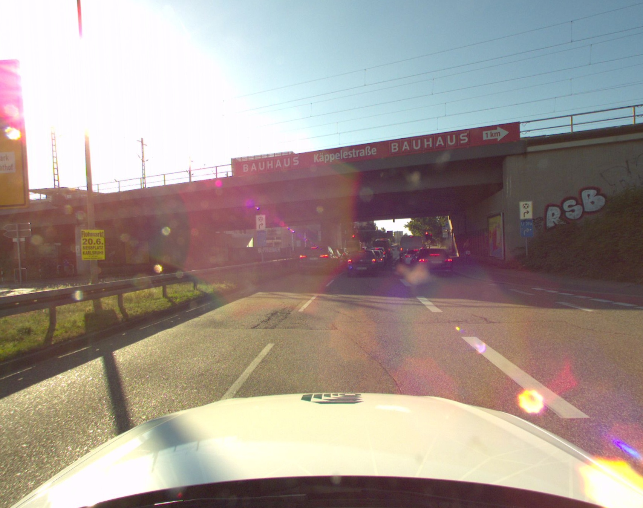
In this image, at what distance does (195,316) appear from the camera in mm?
8430

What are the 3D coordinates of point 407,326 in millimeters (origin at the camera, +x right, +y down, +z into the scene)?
(1668, 1398, 7084)

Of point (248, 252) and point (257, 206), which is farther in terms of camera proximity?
point (248, 252)

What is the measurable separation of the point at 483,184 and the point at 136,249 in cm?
3532

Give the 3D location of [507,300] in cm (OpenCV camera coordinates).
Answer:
(502, 125, 981)

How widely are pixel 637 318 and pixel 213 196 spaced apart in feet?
90.0

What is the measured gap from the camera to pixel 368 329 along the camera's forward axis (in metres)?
6.85

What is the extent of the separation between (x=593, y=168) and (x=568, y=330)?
16394 mm

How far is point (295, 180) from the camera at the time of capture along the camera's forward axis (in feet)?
87.2

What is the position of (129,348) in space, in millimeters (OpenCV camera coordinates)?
(-3064, 1485, 5876)

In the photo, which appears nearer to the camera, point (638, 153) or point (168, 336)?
point (168, 336)

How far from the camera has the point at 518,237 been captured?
19714 mm

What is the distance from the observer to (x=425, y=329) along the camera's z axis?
6755mm

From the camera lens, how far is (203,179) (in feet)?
92.6

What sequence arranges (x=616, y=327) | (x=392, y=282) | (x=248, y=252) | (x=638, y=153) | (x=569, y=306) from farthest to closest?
(x=248, y=252) > (x=638, y=153) > (x=392, y=282) > (x=569, y=306) > (x=616, y=327)

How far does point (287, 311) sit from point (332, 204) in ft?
70.2

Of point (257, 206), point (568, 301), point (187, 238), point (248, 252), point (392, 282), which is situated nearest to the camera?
point (568, 301)

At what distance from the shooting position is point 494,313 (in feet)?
26.5

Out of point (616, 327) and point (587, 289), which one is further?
point (587, 289)

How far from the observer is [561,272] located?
1498 cm

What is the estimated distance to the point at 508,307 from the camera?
881cm

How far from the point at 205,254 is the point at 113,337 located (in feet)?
162

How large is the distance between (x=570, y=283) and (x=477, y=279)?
4159mm
